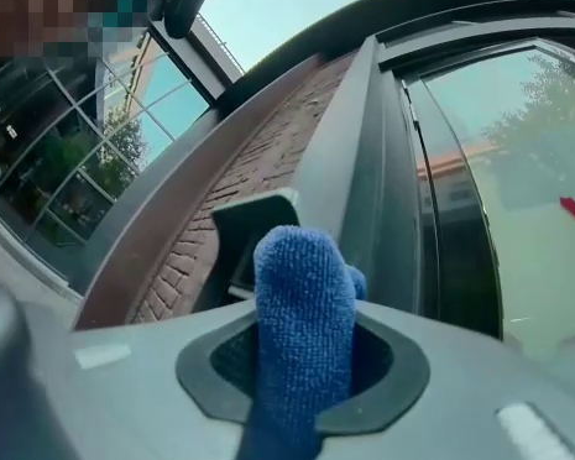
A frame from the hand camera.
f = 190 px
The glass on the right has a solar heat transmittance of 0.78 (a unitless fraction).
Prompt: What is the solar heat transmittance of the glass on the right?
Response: 0.78

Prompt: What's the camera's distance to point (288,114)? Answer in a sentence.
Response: Point (288,114) lies at roughly 115.7 cm from the camera.

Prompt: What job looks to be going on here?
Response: Possibly wiping or cleaning windows

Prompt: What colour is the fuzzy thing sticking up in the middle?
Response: Blue

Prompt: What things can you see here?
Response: A blue fuzzy cloth in a grey gripper, a brick wall, dark frames, large glass windows and some sky.

